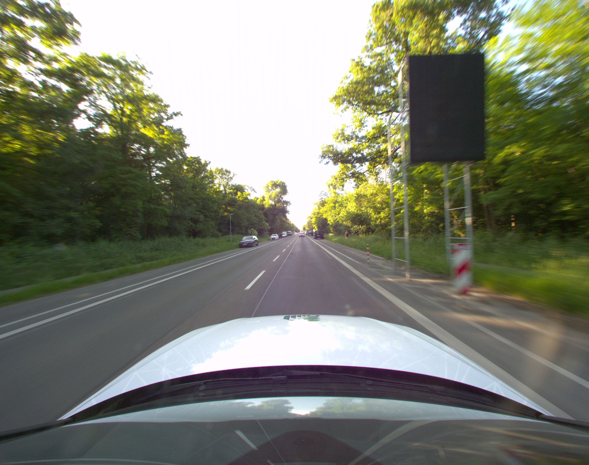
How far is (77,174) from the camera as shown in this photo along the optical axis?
16.4m

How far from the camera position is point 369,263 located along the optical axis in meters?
10.6

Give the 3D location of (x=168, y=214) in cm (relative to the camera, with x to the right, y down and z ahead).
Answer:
(-1336, -172, 2263)

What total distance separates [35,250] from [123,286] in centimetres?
870

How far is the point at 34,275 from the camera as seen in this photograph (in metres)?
9.92

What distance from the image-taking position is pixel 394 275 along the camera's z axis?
761cm

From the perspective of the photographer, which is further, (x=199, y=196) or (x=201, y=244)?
(x=199, y=196)

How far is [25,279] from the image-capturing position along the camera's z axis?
9.51 metres

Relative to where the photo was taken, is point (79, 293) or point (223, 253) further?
point (223, 253)

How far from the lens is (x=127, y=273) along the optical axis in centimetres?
1061

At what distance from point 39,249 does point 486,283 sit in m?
19.5

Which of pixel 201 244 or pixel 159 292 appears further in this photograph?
pixel 201 244

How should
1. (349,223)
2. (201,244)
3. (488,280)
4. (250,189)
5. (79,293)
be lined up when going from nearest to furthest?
1. (488,280)
2. (79,293)
3. (201,244)
4. (349,223)
5. (250,189)

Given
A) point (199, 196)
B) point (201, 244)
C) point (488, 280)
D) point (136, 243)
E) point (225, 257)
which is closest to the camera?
point (488, 280)

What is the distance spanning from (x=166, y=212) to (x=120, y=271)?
42.6 feet

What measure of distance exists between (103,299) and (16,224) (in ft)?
42.8

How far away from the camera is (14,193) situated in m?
11.9

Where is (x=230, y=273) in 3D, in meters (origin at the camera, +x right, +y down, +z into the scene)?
(-2.68, 1.64, 8.64)

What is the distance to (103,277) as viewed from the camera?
9.35 meters

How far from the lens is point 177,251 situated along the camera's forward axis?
22256mm

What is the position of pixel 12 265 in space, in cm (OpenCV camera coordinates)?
(-1307, 154, 1007)

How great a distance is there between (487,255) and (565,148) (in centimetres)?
557

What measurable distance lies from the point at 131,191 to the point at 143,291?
14.3m
